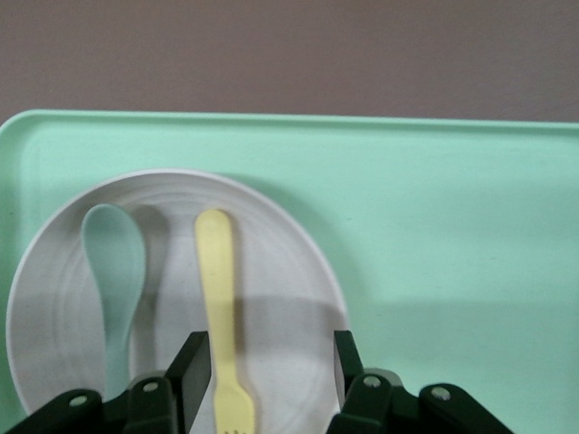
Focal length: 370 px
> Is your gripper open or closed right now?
Open
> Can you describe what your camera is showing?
Two pastel utensils lie on a round, pale plate set on a mint-green tray, with my black gripper fingers reaching in from the bottom edge.
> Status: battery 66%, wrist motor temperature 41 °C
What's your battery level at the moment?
My battery is at 66%.
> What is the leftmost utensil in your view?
A pale blue-green spoon
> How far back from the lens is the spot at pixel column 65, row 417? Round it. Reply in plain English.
Its depth is about 10 cm.
